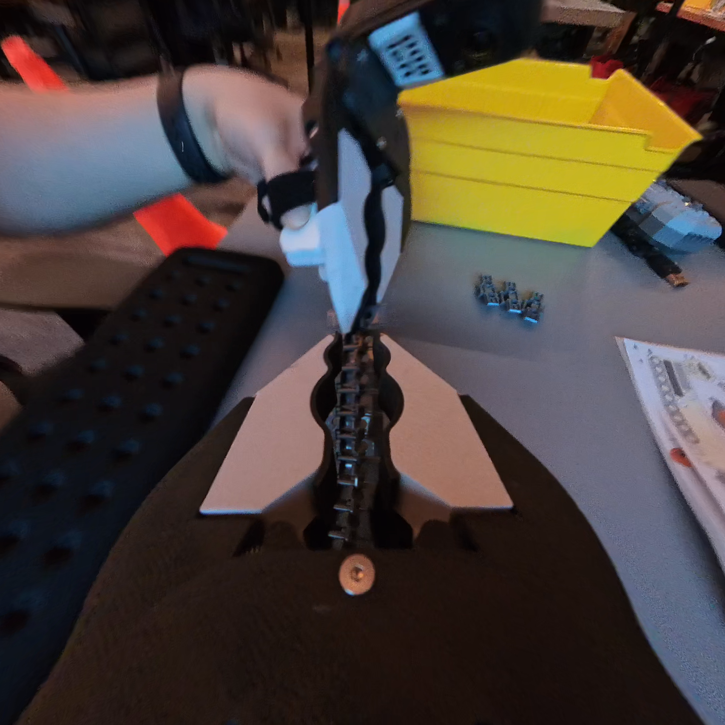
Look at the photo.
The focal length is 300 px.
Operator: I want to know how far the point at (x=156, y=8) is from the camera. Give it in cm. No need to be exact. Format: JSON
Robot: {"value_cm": 186}
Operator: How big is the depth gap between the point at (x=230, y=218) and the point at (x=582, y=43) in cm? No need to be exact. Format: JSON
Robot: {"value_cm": 51}
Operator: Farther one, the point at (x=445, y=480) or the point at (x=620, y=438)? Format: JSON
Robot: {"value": "point at (x=620, y=438)"}
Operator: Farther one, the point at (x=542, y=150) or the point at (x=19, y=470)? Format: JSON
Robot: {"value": "point at (x=542, y=150)"}
